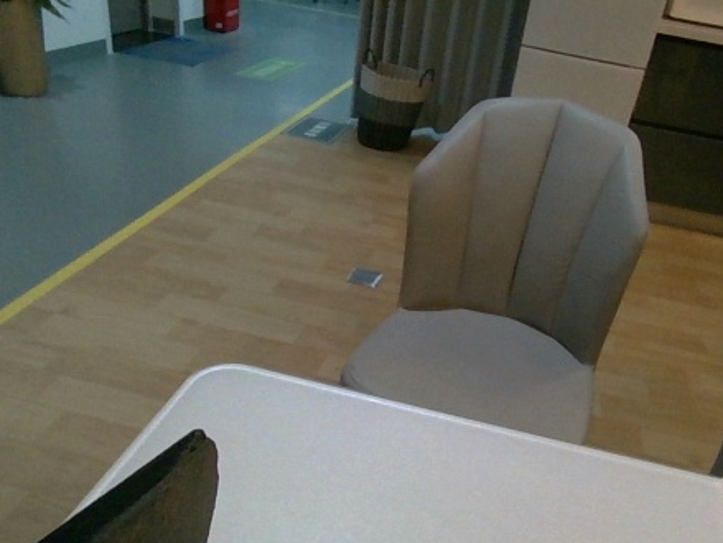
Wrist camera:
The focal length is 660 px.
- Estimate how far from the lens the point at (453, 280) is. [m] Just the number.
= 1.45
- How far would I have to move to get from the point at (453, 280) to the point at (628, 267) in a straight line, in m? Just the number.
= 0.39
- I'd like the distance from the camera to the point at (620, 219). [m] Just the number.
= 1.22
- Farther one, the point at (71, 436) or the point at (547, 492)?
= point at (71, 436)
